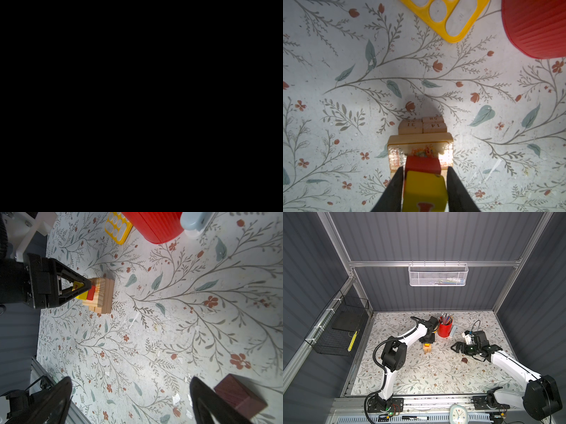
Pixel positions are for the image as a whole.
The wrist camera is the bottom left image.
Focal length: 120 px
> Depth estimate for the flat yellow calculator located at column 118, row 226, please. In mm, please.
~258 mm.
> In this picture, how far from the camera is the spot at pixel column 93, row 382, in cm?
~30.8 cm.
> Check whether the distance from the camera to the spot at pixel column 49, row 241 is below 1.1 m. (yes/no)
Yes.
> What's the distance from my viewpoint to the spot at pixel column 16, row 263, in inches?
~5.8 in.
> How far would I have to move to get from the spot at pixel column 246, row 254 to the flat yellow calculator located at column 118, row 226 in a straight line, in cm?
~24.0 cm.
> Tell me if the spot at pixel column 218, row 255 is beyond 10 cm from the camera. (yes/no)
Yes.
